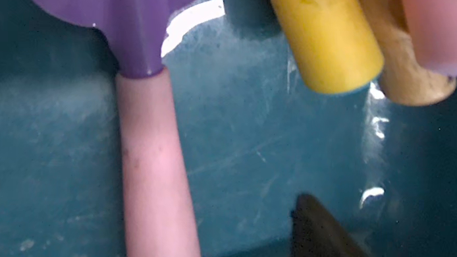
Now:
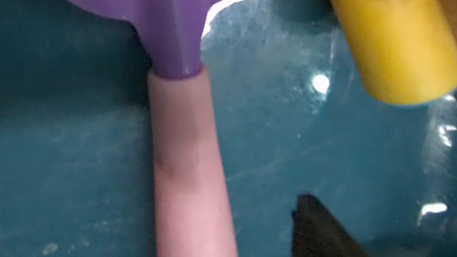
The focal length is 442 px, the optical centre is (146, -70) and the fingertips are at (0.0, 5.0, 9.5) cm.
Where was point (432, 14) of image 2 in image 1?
[353, 15]
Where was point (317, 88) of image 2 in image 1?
[267, 87]
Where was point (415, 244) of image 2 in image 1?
[358, 228]
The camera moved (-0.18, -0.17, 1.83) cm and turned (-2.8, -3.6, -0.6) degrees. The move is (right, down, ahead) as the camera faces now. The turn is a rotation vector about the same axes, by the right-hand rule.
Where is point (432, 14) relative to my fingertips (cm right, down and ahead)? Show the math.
In image 1: (353, 15)
Lens distortion: small
Without the rotation = (353, 15) rotated by (2.8, 3.6, 0.6) degrees = (385, -3)
Disparity in x = 385 - 432 = -47 px
Pixels from centre = 385 - 146 = 239 px
Depth = (focal length × move right - pixels from centre × move ahead) / disparity = (442 × (-0.18) - 239 × 1.83) / (-47) = (-79.56 - 437.37) / (-47) = -516.93 / (-47) = 11.0 cm
Right of the camera = (x - centre x) × depth / focal length = (432 - 146) × 11.0 / 442 = 7.1 cm
Down from the camera = (y - centre y) × depth / focal length = (14 - (-70)) × 11.0 / 442 = 2.1 cm
Offset = (right, down, depth) - fingertips = (7.1, 2.1, 11.0) - (0.0, 5.0, 9.5) = (7.1, -2.9, 1.5) cm
Between the fingers? no
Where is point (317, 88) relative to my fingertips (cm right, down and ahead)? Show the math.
In image 1: (267, 87)
Lens distortion: small
Without the rotation = (267, 87) rotated by (2.8, 3.6, 0.6) degrees = (294, 67)
Disparity in x = 294 - 317 = -23 px
Pixels from centre = 294 - 146 = 148 px
Depth = (focal length × move right - pixels from centre × move ahead) / disparity = (442 × (-0.18) - 148 × 1.83) / (-23) = (-79.56 - 270.84) / (-23) = -350.4 / (-23) = 15.2 cm
Right of the camera ≈ 6.0 cm
Down from the camera ≈ 5.1 cm
Offset = (right, down, depth) - fingertips = (6.0, 5.1, 15.2) - (0.0, 5.0, 9.5) = (6.0, 0.1, 5.7) cm
Between the fingers? no
